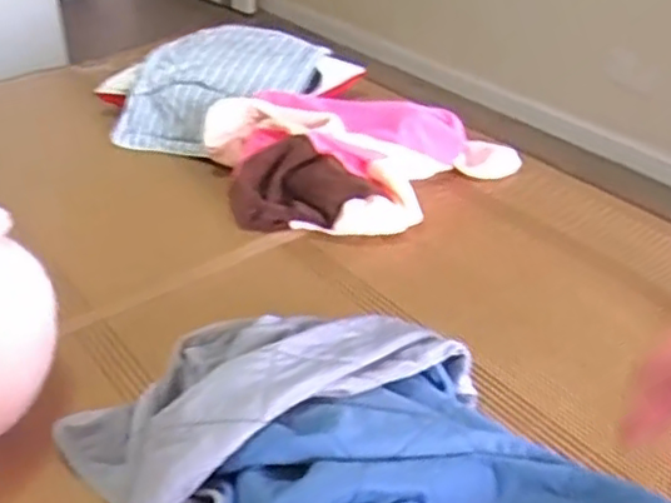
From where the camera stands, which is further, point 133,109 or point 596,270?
point 133,109

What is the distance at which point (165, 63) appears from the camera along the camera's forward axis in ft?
4.734

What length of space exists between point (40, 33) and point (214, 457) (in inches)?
84.41

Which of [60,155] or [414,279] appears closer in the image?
[414,279]

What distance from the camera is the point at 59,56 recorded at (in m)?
2.610

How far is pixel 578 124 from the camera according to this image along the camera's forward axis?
2.625 meters

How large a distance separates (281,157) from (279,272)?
19.1cm

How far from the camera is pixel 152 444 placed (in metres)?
0.820

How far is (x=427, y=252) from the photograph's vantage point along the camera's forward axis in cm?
116.0

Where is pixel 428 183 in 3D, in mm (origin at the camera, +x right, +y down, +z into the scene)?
(150, -110, 1292)

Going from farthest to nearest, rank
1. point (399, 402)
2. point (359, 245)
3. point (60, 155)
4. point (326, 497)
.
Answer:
point (60, 155) → point (359, 245) → point (399, 402) → point (326, 497)

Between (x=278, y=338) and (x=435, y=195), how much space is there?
0.497 meters

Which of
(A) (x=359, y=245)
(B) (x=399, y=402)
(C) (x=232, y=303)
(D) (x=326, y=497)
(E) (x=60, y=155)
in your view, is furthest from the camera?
(E) (x=60, y=155)

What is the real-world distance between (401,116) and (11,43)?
1688 mm

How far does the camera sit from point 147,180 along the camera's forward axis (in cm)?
134.0

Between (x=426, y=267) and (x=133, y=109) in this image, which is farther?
(x=133, y=109)

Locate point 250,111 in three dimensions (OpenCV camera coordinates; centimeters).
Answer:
(-13.9, -22.9, 132.2)

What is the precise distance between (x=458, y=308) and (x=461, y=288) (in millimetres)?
42

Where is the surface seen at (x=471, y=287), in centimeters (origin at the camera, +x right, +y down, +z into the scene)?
(18.4, 4.8, 109.3)

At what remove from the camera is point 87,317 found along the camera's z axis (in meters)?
1.046

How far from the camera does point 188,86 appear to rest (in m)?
1.407

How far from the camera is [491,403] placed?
2.980 ft

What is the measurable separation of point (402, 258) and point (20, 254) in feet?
1.704
